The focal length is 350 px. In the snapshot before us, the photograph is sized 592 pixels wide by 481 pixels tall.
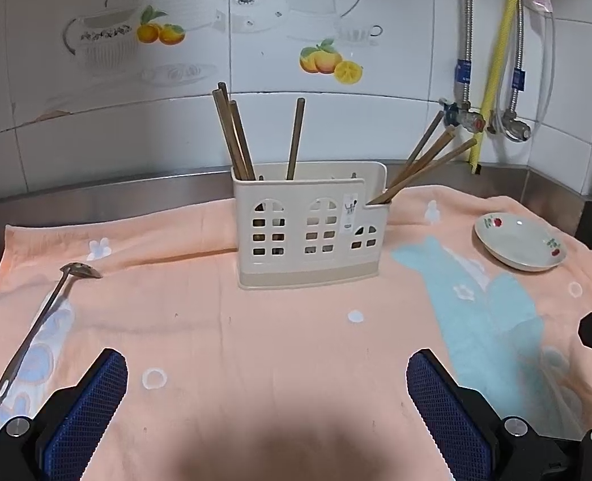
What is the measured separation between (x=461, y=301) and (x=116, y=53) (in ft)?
1.872

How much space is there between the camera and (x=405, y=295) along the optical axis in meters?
0.438

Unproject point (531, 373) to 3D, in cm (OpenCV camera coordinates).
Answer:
(27.0, 14.4, 30.7)

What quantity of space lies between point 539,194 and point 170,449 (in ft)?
2.630

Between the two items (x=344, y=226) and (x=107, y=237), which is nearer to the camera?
(x=344, y=226)

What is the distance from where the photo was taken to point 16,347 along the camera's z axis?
0.281 m

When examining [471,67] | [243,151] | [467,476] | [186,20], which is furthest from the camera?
[471,67]

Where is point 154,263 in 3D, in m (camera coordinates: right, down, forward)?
(-0.198, 0.032, 0.463)

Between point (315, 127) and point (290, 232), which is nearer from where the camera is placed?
point (290, 232)

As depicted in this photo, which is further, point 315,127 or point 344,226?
point 315,127

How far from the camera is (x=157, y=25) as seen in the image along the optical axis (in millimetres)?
374

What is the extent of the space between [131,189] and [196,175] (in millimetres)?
96

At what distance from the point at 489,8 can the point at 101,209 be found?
2.458ft

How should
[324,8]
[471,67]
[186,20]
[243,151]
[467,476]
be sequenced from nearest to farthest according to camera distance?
[467,476] → [243,151] → [186,20] → [324,8] → [471,67]

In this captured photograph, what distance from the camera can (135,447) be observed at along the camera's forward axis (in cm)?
22.8

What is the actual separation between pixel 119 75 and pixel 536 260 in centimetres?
71.6

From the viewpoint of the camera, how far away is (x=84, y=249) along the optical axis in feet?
1.486

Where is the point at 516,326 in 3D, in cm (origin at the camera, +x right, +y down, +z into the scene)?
(28.9, 10.7, 37.8)

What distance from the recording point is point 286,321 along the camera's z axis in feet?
1.260

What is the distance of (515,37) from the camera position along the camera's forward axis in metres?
0.475

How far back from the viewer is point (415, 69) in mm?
503

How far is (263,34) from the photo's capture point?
422 millimetres

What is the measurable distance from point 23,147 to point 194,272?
329mm
